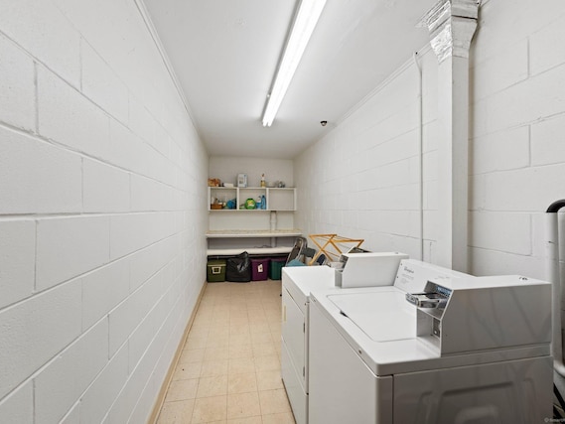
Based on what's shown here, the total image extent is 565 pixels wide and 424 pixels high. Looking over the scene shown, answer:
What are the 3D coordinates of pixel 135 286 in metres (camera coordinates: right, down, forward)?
(-0.78, 0.39, 1.28)

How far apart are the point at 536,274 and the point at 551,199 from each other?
1.13 feet

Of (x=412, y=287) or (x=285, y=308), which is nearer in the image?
(x=412, y=287)

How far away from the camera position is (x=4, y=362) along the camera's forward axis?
0.55m

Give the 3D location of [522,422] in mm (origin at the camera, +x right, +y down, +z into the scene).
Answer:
(811, 711, 840)

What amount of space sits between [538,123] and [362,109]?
1589 mm

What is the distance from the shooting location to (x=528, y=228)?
3.79 feet

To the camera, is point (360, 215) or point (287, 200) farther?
point (287, 200)

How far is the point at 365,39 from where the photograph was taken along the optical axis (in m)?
1.62

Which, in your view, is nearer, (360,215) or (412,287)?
(412,287)

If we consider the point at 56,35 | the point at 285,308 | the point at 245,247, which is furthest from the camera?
the point at 245,247

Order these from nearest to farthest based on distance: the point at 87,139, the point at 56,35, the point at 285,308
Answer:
the point at 56,35
the point at 87,139
the point at 285,308

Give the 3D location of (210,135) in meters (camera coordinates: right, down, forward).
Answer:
(-1.10, -1.16, 3.68)

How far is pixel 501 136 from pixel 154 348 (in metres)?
2.36

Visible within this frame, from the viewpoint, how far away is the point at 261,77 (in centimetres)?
209

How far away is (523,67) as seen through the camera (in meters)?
1.16

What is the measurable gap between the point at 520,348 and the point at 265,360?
1.84 m

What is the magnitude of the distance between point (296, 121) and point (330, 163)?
728 millimetres

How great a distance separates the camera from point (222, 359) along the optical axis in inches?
85.5

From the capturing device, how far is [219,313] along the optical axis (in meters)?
3.13

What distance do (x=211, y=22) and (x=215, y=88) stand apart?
32.0 inches

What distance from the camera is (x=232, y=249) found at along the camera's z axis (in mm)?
4740

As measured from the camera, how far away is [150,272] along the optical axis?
1502mm
